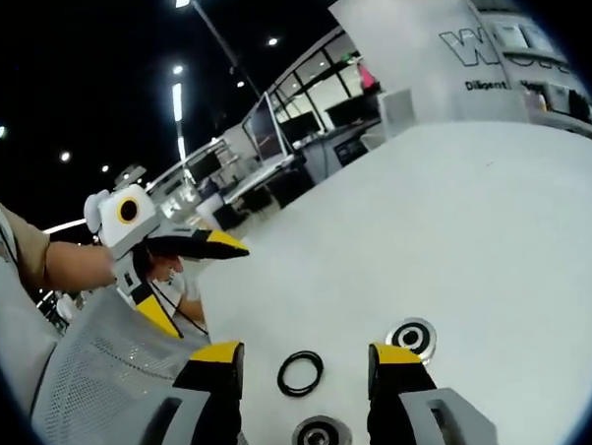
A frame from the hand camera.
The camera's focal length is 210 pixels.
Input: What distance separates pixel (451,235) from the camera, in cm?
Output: 20.9 cm, roughly.
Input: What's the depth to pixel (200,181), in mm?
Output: Estimated at 3038 mm.
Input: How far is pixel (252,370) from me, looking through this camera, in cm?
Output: Pixel (252,370) sits about 18.2 cm away.
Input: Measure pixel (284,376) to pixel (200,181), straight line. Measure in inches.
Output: About 131.9 in.
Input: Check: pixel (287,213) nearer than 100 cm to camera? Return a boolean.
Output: true
